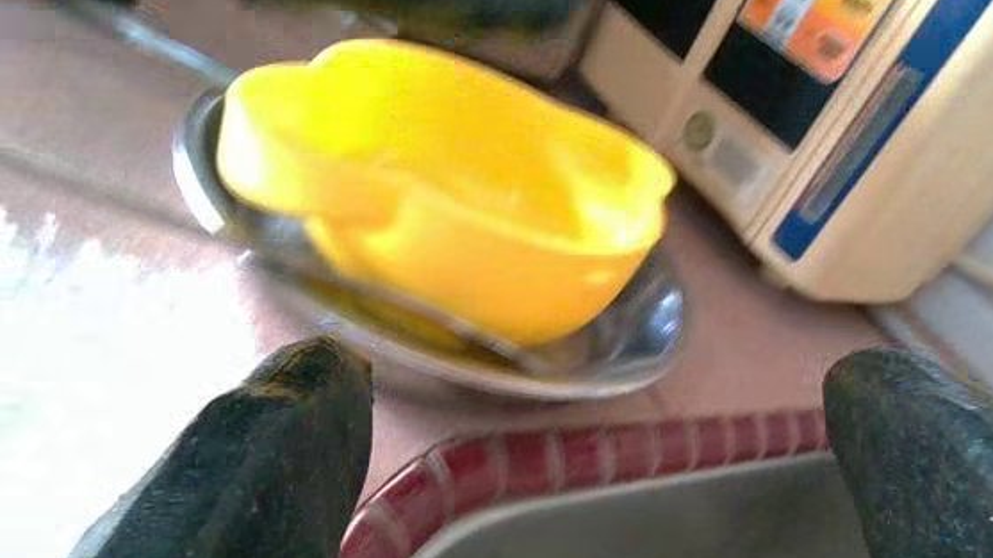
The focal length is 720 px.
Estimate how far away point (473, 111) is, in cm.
24.7
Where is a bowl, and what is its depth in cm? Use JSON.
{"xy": [484, 193], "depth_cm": 25.4}
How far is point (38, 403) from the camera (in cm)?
14.8
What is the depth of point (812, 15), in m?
0.311
